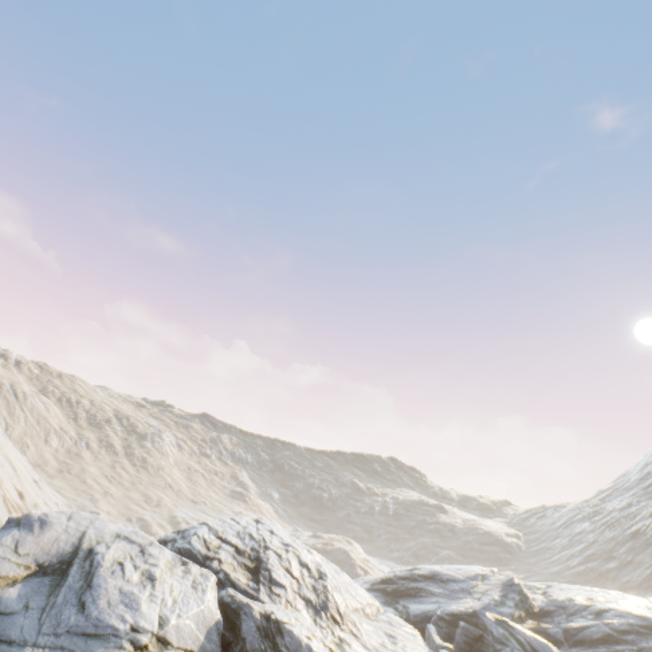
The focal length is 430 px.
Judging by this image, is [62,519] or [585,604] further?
[585,604]

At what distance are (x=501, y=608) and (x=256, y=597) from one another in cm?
1969

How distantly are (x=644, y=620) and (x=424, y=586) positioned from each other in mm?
15342

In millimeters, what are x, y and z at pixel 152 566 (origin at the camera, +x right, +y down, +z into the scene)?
(-7223, 9894, 17284)

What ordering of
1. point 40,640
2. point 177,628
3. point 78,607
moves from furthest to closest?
point 177,628, point 78,607, point 40,640

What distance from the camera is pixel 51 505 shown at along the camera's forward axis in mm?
46506

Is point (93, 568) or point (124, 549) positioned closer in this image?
point (93, 568)

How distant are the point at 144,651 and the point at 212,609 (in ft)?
12.4

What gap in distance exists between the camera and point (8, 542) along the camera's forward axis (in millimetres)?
15562

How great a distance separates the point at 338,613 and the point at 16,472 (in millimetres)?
36798

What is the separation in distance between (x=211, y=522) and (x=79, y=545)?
10271 mm

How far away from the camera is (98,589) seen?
48.4 feet

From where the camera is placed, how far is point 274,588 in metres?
22.4

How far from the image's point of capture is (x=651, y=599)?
122 ft

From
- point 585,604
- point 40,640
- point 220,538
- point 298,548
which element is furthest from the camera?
point 585,604

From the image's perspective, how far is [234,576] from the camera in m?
21.7

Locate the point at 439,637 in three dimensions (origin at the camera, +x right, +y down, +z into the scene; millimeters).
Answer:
(7052, 19973, 28346)

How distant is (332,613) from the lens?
23.3 m

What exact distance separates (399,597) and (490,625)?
10.3 meters

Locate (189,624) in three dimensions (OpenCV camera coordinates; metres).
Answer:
(-5.17, 11.13, 15.83)

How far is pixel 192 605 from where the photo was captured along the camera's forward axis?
16468 millimetres

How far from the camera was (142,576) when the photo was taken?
16.5m

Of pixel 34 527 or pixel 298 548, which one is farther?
pixel 298 548
